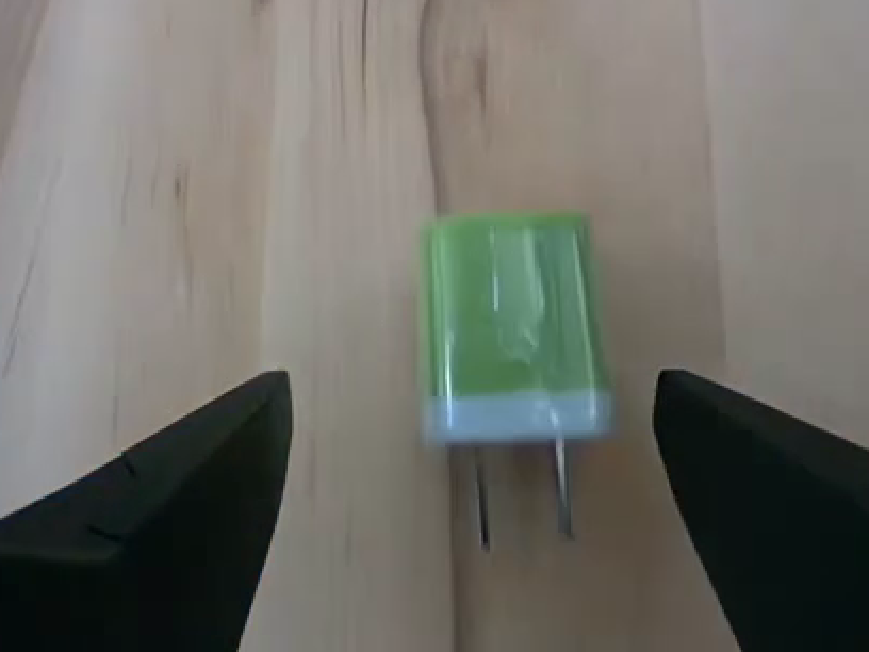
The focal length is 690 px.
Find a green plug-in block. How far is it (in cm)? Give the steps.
Location: (512, 365)
Edge pixels: (511, 216), (518, 442)
Size in the image = sqrt((518 - 511)^2 + (442 - 216)^2) = 226 px
Actual size: about 3.3 cm
Distance = focal length * actual size / size in the image = 690 * 3.3 / 226 = 10.1 cm
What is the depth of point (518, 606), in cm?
12.0
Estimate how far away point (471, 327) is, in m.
0.102
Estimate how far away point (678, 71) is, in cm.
13.8
